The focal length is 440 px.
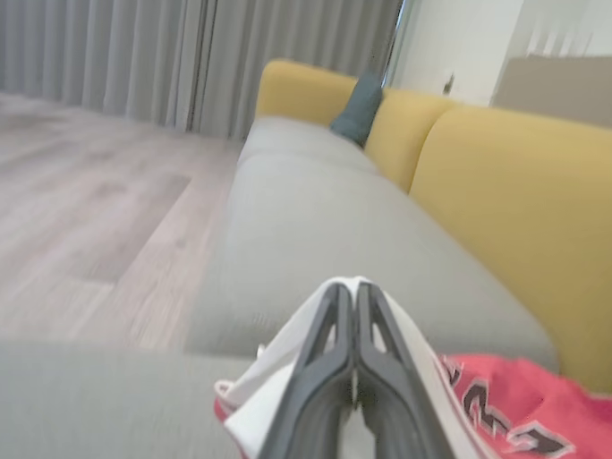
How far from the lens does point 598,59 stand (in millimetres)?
1187

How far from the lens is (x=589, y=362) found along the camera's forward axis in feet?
2.094

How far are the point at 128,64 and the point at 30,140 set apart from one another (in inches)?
52.37

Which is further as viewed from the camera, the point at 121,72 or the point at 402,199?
the point at 121,72

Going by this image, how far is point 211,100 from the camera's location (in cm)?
360.0

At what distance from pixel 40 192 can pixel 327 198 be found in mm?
1243

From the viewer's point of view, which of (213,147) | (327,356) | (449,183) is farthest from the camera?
(213,147)

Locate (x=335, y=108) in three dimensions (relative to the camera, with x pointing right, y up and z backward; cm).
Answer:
(18.0, 72.7, -268.6)

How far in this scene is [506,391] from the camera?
35.6 cm

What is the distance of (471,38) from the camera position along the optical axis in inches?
81.72

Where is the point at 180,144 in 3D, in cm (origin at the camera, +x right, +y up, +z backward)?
(-82.9, 56.3, -305.2)

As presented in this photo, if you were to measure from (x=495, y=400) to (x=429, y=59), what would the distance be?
8.608 feet

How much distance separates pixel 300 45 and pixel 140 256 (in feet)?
8.673

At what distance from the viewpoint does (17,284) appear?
1.133m

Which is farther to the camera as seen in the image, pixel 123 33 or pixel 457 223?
pixel 123 33

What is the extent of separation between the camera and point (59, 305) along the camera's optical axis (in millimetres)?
1080

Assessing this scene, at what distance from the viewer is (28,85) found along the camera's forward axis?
11.454 ft

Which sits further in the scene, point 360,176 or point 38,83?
point 38,83

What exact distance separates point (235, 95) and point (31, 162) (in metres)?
1.857

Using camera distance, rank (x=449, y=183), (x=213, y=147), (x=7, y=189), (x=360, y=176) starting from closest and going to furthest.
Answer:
(x=449, y=183) → (x=360, y=176) → (x=7, y=189) → (x=213, y=147)

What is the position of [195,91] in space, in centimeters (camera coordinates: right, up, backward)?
(-85.1, 107.1, -357.8)

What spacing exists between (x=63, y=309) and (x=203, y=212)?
2.855 ft

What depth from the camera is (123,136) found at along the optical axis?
2.934 meters
